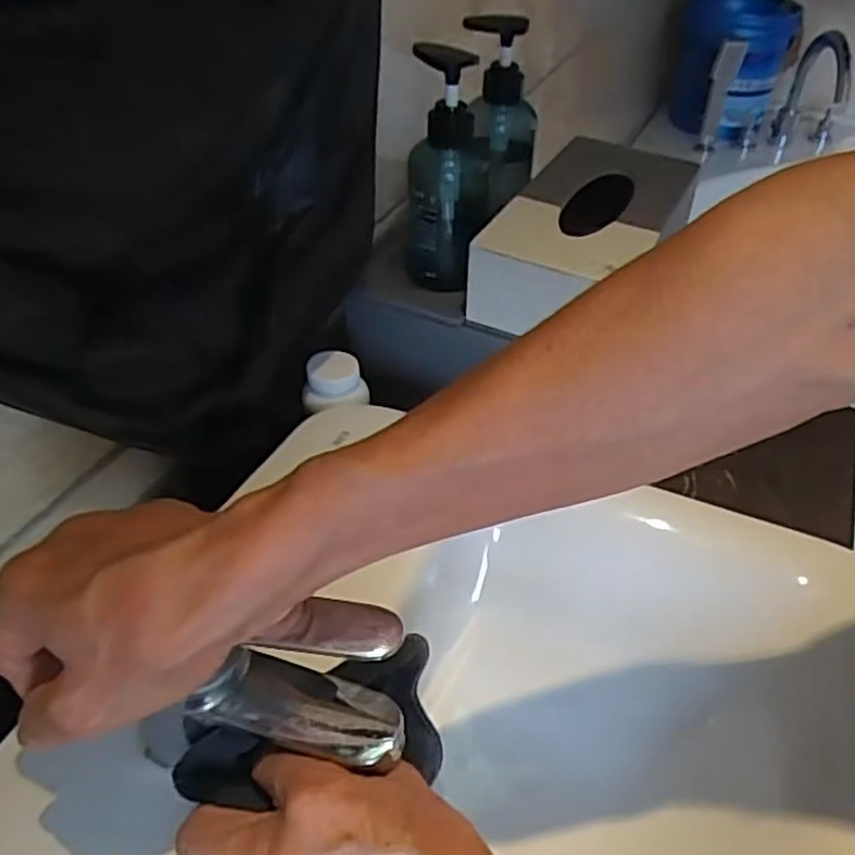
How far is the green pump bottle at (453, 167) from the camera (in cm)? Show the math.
Endpoints: (450, 45), (443, 292)
Real size ≈ 19.3 cm
Size in the image = sqrt((450 - 443)^2 + (292 - 45)^2) = 247 px
Focal length ≈ 730 px
Depth = focal length * real size / size in the image = 730 * 19.3 / 247 = 57.0 cm
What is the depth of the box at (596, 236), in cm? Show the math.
Endpoints: (468, 322), (693, 160)
Real size ≈ 22.8 cm
Size in the image = sqrt((693 - 468)^2 + (322 - 160)^2) = 277 px
Depth = focal length * real size / size in the image = 730 * 22.8 / 277 = 60.1 cm
